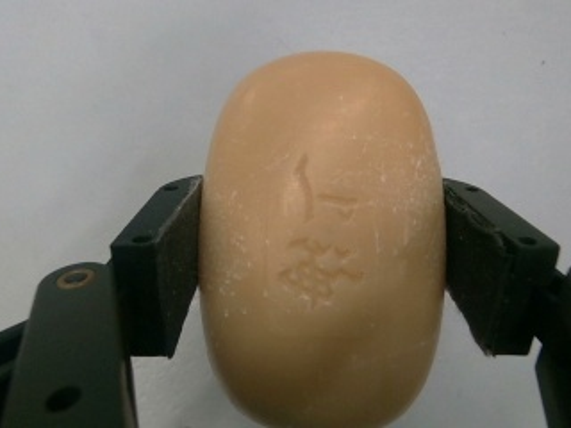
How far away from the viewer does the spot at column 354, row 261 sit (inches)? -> About 3.2 inches.
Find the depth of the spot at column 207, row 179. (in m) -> About 0.097 metres.
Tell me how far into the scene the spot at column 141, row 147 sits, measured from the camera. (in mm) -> About 161 millimetres.
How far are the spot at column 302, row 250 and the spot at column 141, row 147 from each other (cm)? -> About 10.8 centimetres.
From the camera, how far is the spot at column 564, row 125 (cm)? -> About 15.4 centimetres.
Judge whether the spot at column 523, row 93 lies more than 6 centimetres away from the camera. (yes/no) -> Yes.
